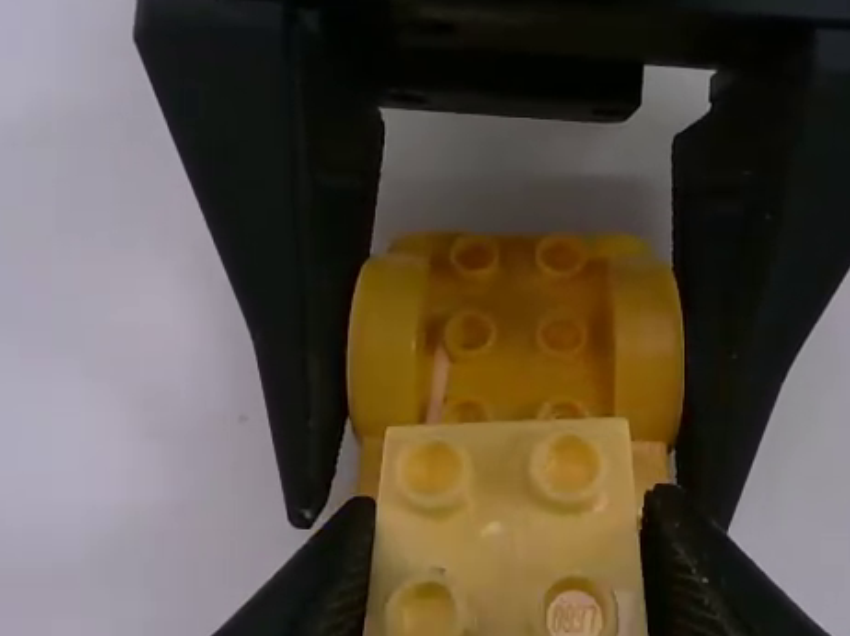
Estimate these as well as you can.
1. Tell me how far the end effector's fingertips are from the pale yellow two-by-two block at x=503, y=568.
6 millimeters
